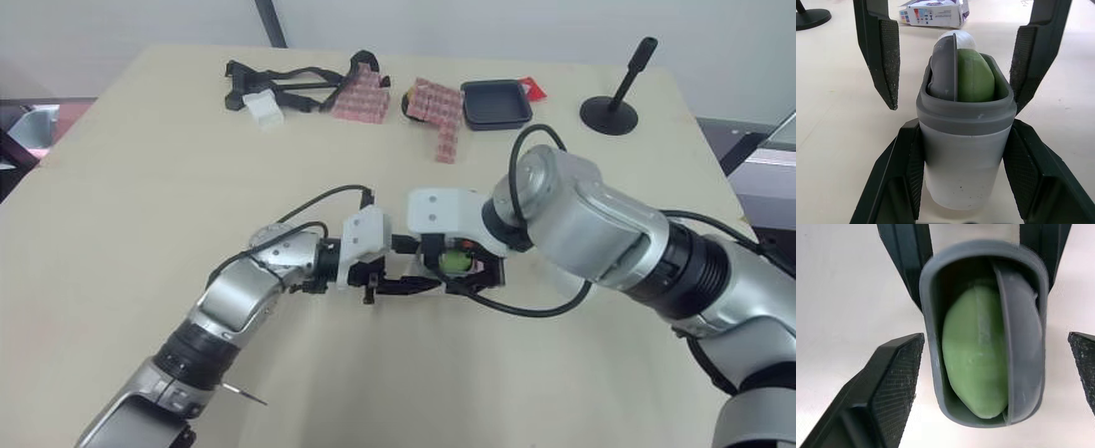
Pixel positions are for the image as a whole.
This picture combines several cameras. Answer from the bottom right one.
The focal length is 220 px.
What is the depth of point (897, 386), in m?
0.070
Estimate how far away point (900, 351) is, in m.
0.074
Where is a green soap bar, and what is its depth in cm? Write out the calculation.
Pixel: (975, 352)
Endpoints: (968, 289), (981, 418)
Span in the image = √((981 - 968)² + (418 - 289)²) = 130 px
Actual span ≈ 4.8 cm
Distance from the camera = focal length · actual span / span in the image = 220 · 4.8 / 130 = 8.1 cm
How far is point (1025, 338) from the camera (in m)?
0.070
